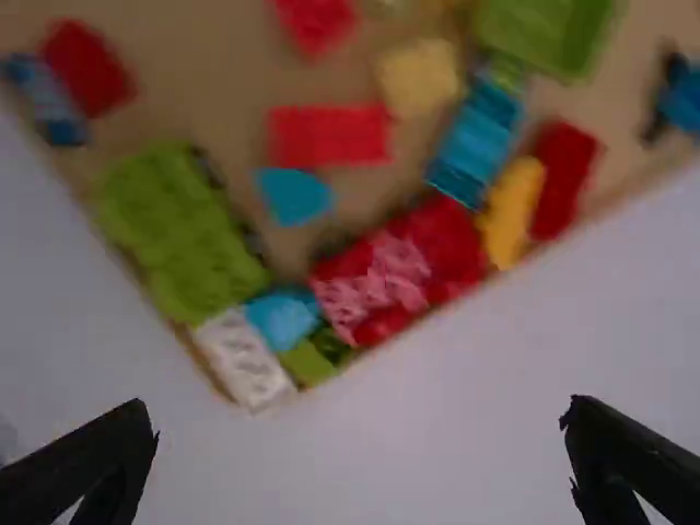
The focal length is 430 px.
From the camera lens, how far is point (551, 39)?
0.715ft

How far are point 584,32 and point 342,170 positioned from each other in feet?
0.477

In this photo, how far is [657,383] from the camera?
12.22 inches

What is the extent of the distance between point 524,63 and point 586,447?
0.654ft

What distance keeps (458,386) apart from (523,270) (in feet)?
0.293

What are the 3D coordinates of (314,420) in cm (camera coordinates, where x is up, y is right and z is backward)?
(-10.2, -3.0, -28.2)

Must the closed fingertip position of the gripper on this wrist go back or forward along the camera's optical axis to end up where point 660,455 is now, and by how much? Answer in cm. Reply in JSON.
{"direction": "back", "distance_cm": 2.8}

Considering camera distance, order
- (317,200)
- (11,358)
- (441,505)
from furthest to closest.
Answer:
(441,505) > (11,358) > (317,200)

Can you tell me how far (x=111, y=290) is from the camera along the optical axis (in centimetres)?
25.1

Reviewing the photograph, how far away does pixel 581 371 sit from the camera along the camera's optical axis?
300 millimetres

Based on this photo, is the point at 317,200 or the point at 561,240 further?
the point at 561,240

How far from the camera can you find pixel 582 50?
0.220 meters

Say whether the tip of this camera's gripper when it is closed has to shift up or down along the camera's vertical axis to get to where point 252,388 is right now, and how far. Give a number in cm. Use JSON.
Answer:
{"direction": "down", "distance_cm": 3.9}

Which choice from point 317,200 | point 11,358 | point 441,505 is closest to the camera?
point 317,200

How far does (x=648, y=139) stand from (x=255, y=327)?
0.896ft

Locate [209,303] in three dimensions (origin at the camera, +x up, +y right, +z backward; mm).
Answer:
(-21, -83, -237)

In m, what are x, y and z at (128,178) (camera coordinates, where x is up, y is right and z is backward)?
(0.046, -0.120, -0.221)

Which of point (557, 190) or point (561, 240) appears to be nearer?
point (557, 190)

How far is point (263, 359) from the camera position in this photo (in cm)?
25.2

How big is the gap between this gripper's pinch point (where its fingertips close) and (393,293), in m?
0.149

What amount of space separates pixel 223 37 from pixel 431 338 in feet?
0.711

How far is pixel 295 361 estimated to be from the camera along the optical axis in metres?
0.248

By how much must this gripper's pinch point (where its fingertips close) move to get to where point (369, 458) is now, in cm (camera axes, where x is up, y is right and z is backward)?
(-9.8, 0.6, -19.8)

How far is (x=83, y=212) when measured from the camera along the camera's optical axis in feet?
0.791

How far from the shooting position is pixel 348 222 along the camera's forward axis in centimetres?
25.7

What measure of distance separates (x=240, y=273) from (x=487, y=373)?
0.177 m

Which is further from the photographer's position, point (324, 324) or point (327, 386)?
point (327, 386)
